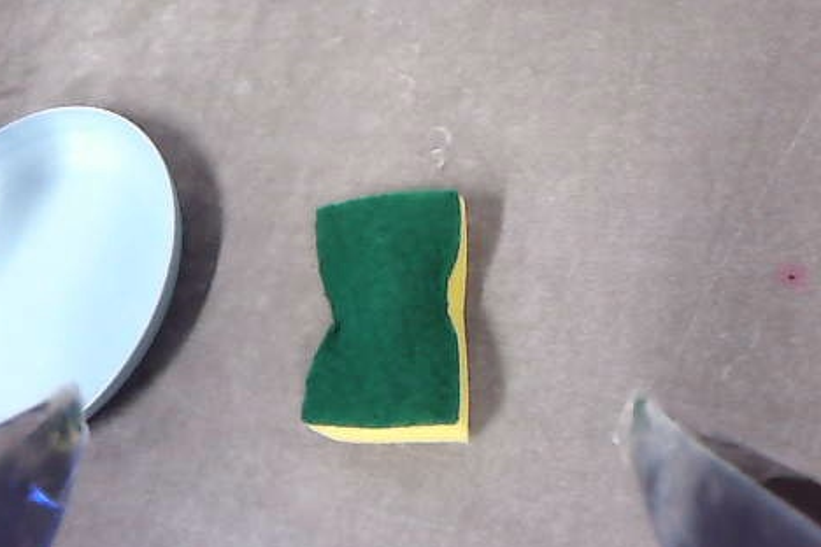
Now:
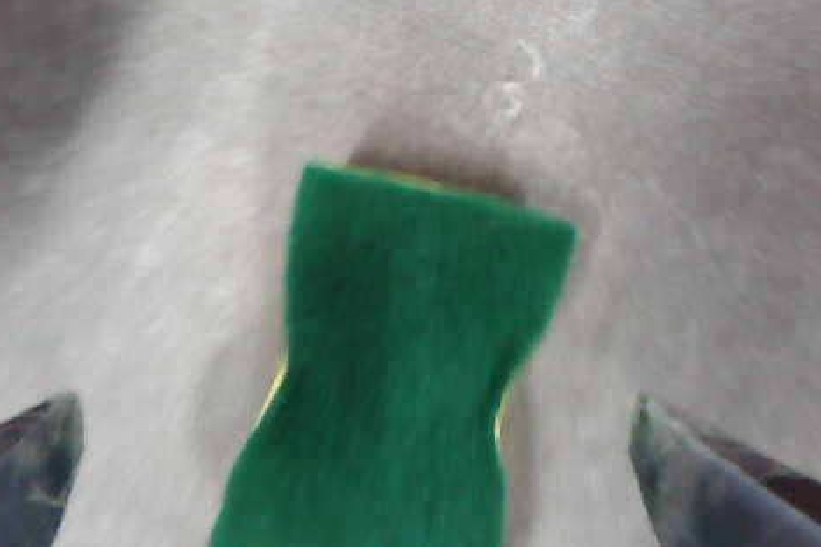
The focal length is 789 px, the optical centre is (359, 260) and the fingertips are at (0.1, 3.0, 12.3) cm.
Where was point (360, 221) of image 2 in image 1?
[344, 224]
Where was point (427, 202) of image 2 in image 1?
[374, 201]
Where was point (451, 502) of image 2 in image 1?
[421, 347]
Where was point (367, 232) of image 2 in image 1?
[349, 227]
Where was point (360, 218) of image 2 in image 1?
[344, 222]
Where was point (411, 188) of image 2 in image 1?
[365, 198]
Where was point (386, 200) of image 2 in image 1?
[354, 208]
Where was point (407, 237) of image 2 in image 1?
[368, 221]
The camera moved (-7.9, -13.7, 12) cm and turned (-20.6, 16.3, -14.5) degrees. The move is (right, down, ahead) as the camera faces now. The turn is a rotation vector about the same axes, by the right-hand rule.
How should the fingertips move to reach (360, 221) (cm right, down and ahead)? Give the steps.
In image 1: (344, 224)
Lens distortion: small
With the camera's turn undone = (344, 224) rotated by (20.6, -16.3, 14.5) degrees = (151, -121)
Parallax in y = -121 - 221 = -342 px
Pixels from centre = -121 - 260 = -381 px
Depth = (focal length * move down - pixels from centre * move ahead) / parallax = (789 * (-13.7) - (-381) * 12) / (-342) = (-10809.3 - (-4572)) / (-342) = -6237.3 / (-342) = 18.2 cm
Right of the camera = (x - centre x) * depth / focal length = (360 - 359) * 18.2 / 789 = 0.0 cm
Down from the camera = (y - centre y) * depth / focal length = (221 - 260) * 18.2 / 789 = -0.9 cm
From the fingertips = (right, down, depth) - fingertips = (0.0, -0.9, 18.2) - (0.1, 3.0, 12.3) = (-0.1, -3.9, 5.9) cm
If I closed now, would that point be between the fingertips? no
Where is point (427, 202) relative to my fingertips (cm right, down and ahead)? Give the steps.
In image 1: (374, 201)
Lens distortion: small
With the camera's turn undone = (374, 201) rotated by (20.6, -16.3, 14.5) degrees = (191, -137)
Parallax in y = -137 - 202 = -339 px
Pixels from centre = -137 - 260 = -397 px
Depth = (focal length * move down - pixels from centre * move ahead) / parallax = (789 * (-13.7) - (-397) * 12) / (-339) = (-10809.3 - (-4764)) / (-339) = -6045.3 / (-339) = 17.8 cm
Right of the camera = (x - centre x) * depth / focal length = (427 - 359) * 17.8 / 789 = 1.5 cm
Down from the camera = (y - centre y) * depth / focal length = (202 - 260) * 17.8 / 789 = -1.3 cm
From the fingertips = (right, down, depth) - fingertips = (1.5, -1.3, 17.8) - (0.1, 3.0, 12.3) = (1.4, -4.3, 5.5) cm
If I closed now, would that point be between the fingertips? no
